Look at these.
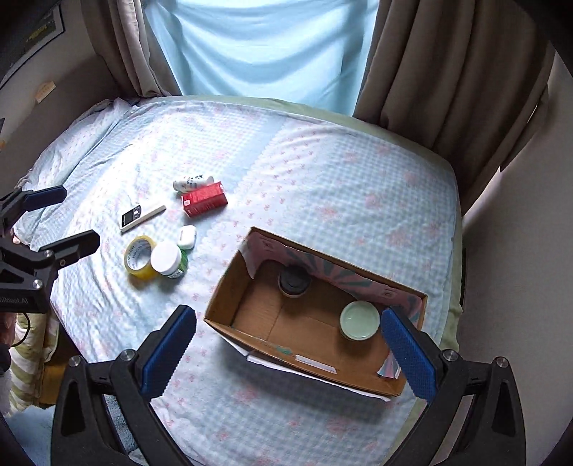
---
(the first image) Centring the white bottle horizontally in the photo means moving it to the right.
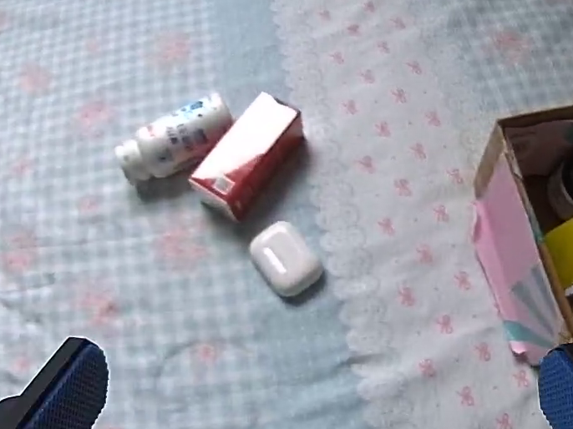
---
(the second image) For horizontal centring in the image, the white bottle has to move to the right.
